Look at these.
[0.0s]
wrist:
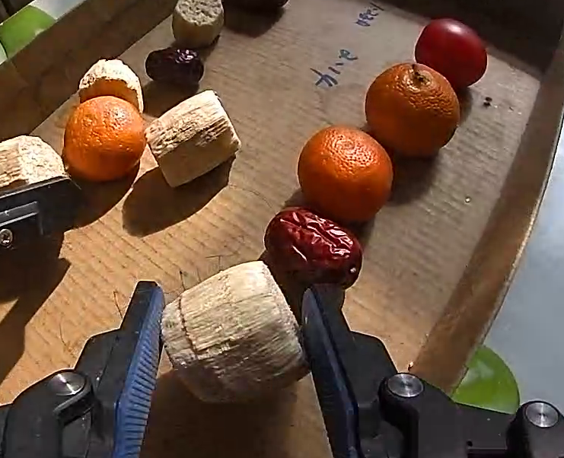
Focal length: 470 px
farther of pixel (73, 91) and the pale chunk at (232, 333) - pixel (73, 91)
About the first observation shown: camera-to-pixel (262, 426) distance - 0.130 m
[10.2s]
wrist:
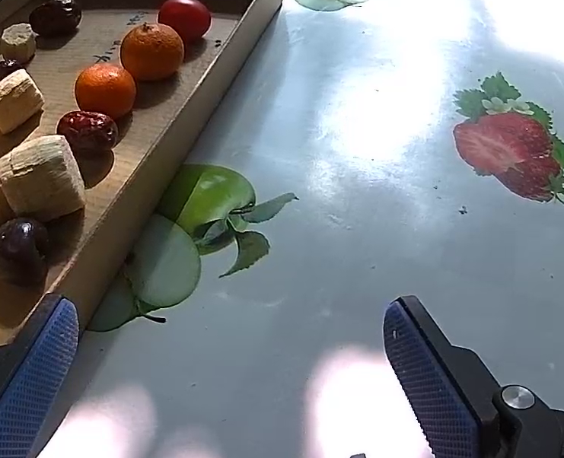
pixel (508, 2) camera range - 0.305 m
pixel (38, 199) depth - 0.165 m
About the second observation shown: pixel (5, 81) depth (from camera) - 0.206 m
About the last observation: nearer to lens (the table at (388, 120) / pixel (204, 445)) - pixel (204, 445)
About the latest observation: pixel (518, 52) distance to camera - 0.259 m
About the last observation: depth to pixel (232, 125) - 0.222 m
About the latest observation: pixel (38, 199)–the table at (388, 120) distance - 0.163 m
